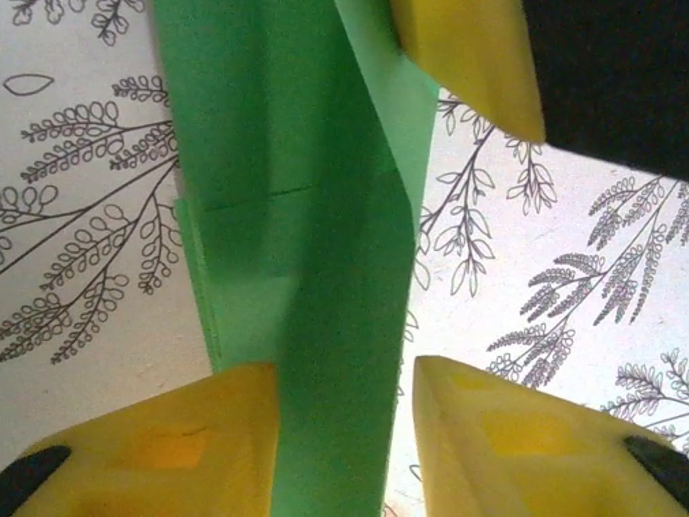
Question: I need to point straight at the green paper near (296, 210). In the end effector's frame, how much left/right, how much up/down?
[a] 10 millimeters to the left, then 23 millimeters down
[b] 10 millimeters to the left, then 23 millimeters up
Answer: [b] 10 millimeters to the left, then 23 millimeters up

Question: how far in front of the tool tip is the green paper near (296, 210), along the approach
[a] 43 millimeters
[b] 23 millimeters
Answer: [b] 23 millimeters

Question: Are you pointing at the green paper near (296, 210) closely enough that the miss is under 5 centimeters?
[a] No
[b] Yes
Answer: [b] Yes

